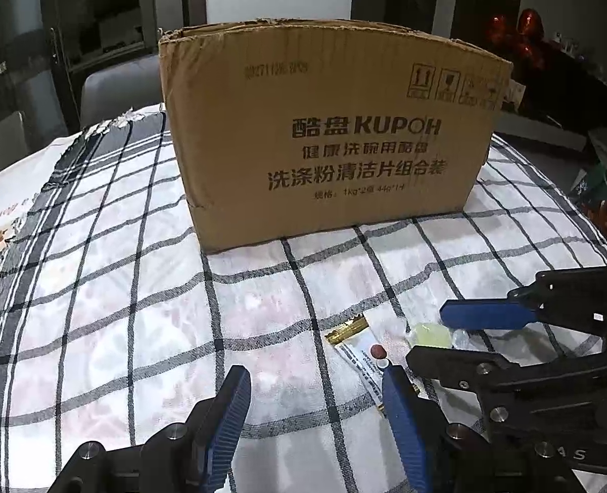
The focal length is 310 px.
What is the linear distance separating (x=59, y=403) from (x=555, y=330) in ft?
1.16

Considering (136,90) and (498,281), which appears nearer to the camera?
(498,281)

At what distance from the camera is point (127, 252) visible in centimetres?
22.7

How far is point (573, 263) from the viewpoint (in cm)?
22.6

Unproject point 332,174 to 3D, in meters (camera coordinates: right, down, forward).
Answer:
(0.018, -0.048, 0.200)

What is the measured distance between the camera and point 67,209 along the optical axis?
28.4 cm

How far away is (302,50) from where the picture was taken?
0.451 feet

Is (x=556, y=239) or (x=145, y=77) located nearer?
(x=556, y=239)

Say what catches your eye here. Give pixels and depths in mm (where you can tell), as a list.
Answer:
- candy [431, 339]
- packet [366, 354]: 165 mm
- tall brown cardboard box [330, 137]: 180 mm

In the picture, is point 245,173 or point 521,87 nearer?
point 245,173

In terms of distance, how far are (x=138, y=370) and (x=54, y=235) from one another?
21.0 centimetres

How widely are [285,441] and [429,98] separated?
0.22m

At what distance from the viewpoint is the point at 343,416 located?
13.9 cm

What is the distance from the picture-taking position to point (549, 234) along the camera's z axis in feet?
0.84

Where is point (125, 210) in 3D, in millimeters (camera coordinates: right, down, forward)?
(-175, -41, 270)

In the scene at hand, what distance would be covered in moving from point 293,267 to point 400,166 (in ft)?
0.34

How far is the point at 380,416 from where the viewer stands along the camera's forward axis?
13.9 centimetres

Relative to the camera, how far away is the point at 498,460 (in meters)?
0.06
